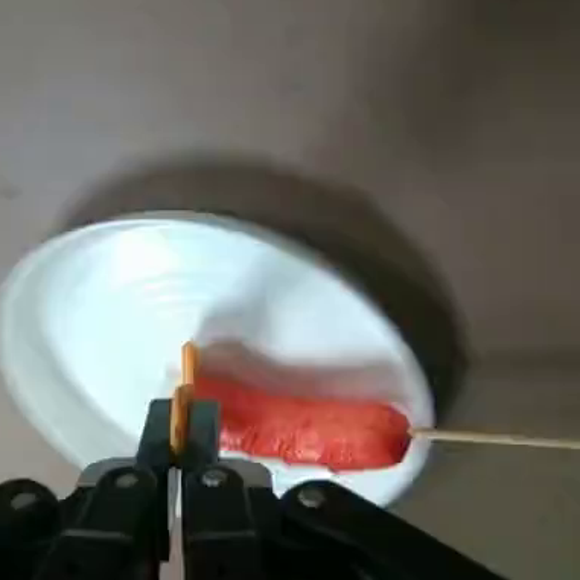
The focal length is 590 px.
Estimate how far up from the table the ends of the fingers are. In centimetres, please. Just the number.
8.1
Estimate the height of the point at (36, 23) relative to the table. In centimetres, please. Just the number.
0.0
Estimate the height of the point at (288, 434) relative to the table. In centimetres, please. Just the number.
2.7
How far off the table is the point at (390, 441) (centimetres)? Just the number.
2.6
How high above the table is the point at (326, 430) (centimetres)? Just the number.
2.7
